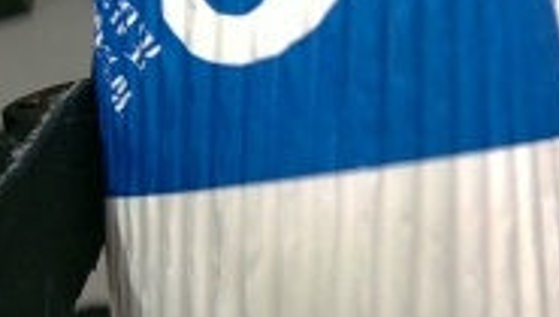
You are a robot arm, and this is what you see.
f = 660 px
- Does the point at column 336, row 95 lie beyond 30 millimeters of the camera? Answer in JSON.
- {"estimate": true}
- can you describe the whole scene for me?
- a ridged object fills most of the view, blue on top and whitish below, with a slightly slanted line between the two. part of a rounded white shape and some small white marks are printed on the blue area. a dark piece, probably part of the gripper, is on the left against a blurry grey background.
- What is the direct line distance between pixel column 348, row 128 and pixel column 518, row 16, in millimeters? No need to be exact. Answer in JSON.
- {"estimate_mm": 27}
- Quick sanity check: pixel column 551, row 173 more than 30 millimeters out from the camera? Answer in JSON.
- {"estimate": true}
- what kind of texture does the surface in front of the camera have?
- vertical ridges, like corrugated cardboard
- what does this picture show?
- a close-up of a ridged, cardboard-like surface printed in blue and white, with a dark gripper part at the left edge.
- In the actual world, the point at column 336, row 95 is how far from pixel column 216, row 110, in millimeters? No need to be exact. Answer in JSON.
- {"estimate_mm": 16}
